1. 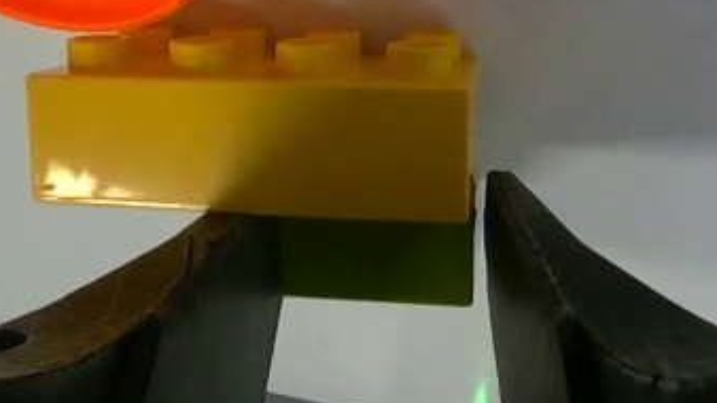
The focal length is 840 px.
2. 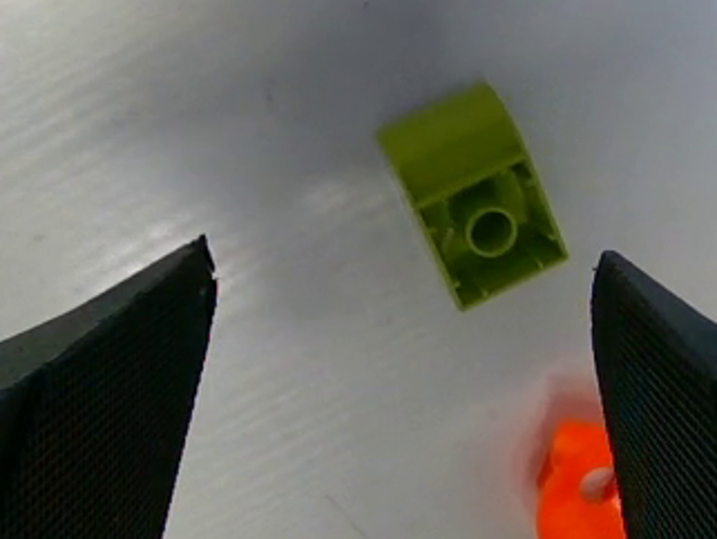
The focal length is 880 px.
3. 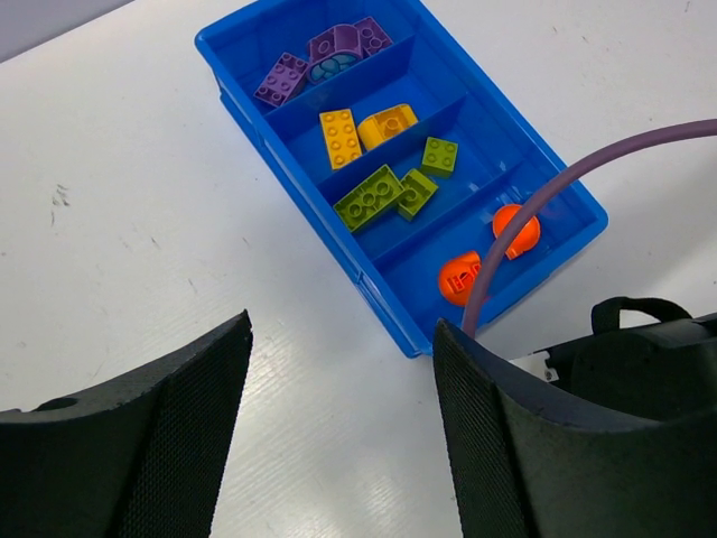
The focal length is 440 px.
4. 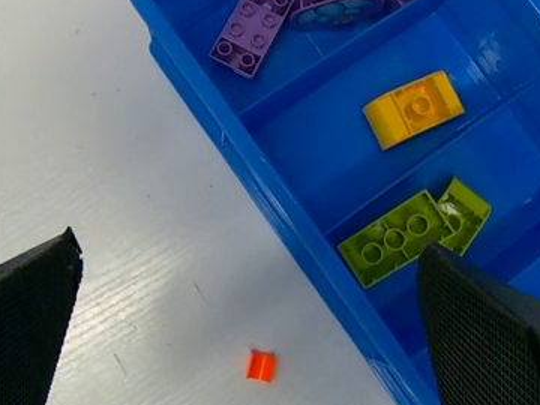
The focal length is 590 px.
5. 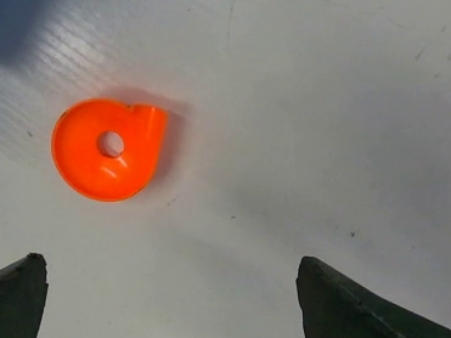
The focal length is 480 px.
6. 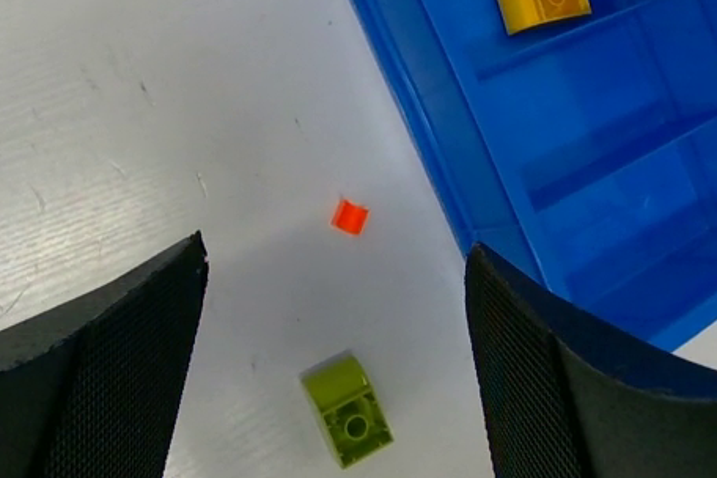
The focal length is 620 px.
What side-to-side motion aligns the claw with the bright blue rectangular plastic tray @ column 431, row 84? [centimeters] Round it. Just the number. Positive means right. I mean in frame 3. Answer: +8
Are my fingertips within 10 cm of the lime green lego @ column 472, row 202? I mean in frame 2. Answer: yes
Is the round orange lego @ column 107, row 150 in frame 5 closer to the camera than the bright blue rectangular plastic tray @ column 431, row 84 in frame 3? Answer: yes
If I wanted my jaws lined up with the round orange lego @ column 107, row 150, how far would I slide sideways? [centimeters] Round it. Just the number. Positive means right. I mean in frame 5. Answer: -3
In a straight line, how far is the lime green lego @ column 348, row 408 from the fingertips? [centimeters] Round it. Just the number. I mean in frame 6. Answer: 21
